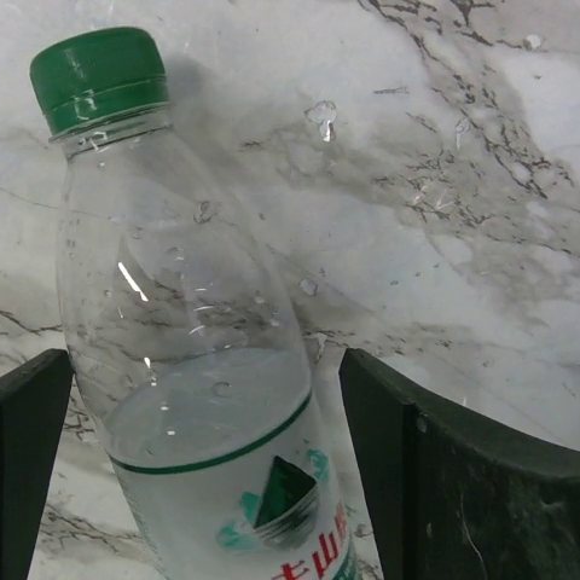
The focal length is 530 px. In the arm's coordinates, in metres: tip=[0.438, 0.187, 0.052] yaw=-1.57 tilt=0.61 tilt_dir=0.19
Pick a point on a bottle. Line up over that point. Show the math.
Bottle: pixel (181, 329)
Where the gripper would land: (202, 358)
Offset right in the picture ≈ -0.003 m
Offset up in the picture ≈ 0.014 m
Picture right, in the arm's axes = (cos(yaw), sin(yaw)) = (cos(-1.57), sin(-1.57)) = (0.001, -1.000)
Picture up, in the arm's axes = (-sin(yaw), cos(yaw)) = (1.000, 0.001)
Move = offset right × picture right + offset up × picture up = -0.003 × (0.001, -1.000) + 0.014 × (1.000, 0.001) = (0.014, 0.003) m
New position = tip + move = (0.438, 0.187) + (0.014, 0.003) = (0.452, 0.190) m
Distance to move = √(0.014² + 0.003²) = 0.014 m
Lined up to begin with (within 0.02 m)? 0.014 < 0.02, so yes
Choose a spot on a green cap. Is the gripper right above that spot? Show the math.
Green cap: pixel (99, 71)
Where the gripper would land: (202, 358)
Offset right in the picture ≈ -0.022 m
Offset up in the picture ≈ 0.075 m
Picture right, in the arm's axes = (cos(yaw), sin(yaw)) = (cos(-1.57), sin(-1.57)) = (0.001, -1.000)
Picture up, in the arm's axes = (-sin(yaw), cos(yaw)) = (1.000, 0.001)
Move = offset right × picture right + offset up × picture up = -0.022 × (0.001, -1.000) + 0.075 × (1.000, 0.001) = (0.075, 0.022) m
New position = tip + move = (0.438, 0.187) + (0.075, 0.022) = (0.513, 0.209) m
Distance to move = √(0.075² + 0.022²) = 0.078 m
Lined up (within 0.02 m)? 0.078 ≥ 0.02, so no
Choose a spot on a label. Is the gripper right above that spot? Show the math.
Label: pixel (238, 514)
Where the gripper would land: (202, 358)
Offset right in the picture ≈ 0.013 m
Offset up in the picture ≈ -0.030 m
Picture right, in the arm's axes = (cos(yaw), sin(yaw)) = (cos(-1.57), sin(-1.57)) = (0.001, -1.000)
Picture up, in the arm's axes = (-sin(yaw), cos(yaw)) = (1.000, 0.001)
Move = offset right × picture right + offset up × picture up = 0.013 × (0.001, -1.000) + (-0.030) × (1.000, 0.001) = (-0.030, -0.013) m
New position = tip + move = (0.438, 0.187) + (-0.030, -0.013) = (0.408, 0.174) m
Distance to move = √((-0.030)² + (-0.013)²) = 0.033 m
Lined up (within 0.02 m)? 0.033 ≥ 0.02, so no
